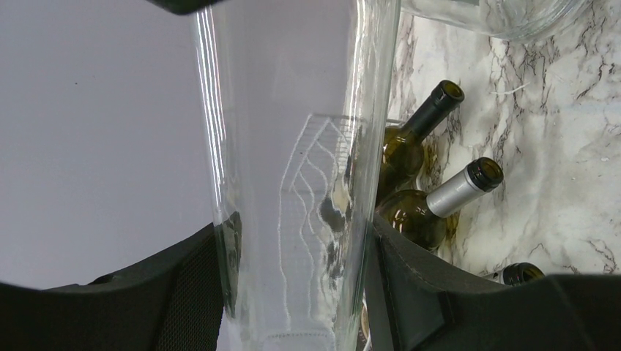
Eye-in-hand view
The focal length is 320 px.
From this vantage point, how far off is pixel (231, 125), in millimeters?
85 mm

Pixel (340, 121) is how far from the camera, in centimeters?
8.5 cm

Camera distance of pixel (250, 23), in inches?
3.0 in

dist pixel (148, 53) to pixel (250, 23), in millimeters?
613 mm

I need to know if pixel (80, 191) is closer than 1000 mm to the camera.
yep

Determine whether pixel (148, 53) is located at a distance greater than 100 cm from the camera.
nope

